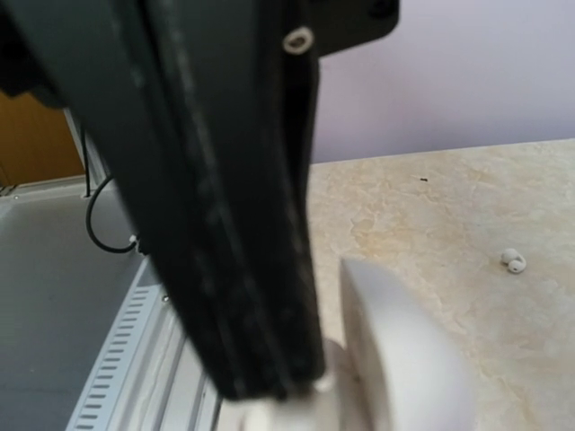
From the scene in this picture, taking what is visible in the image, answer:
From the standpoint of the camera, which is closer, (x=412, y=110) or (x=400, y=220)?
(x=400, y=220)

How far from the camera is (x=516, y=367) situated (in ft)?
1.093

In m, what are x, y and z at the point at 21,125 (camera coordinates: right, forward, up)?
(-0.847, 1.347, 0.293)

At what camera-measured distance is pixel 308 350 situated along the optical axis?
0.051m

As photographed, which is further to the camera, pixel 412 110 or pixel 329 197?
pixel 412 110

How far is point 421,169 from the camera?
2.084 feet

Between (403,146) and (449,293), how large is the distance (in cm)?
36.5

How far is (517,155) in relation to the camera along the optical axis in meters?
0.624

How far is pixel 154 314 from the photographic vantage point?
1.497 ft

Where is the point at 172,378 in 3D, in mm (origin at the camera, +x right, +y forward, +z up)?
(-97, 382, -142)

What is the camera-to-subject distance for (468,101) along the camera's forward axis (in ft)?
2.234

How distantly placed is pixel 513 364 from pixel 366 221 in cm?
25.3

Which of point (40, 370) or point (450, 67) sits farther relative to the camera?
point (450, 67)

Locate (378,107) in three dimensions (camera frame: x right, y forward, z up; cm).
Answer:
(14.9, 69.7, 16.9)

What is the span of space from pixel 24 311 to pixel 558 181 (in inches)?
27.13

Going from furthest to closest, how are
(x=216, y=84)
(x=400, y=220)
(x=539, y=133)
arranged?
(x=539, y=133) > (x=400, y=220) > (x=216, y=84)

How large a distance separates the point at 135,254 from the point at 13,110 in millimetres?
1093

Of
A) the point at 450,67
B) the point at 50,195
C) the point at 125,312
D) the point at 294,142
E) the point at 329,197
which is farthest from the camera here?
the point at 50,195

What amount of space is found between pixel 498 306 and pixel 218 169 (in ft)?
1.335

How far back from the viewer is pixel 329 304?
17.12 inches

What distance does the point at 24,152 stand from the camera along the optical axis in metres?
1.399

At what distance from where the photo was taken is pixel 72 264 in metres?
0.563

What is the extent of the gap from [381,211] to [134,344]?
325mm
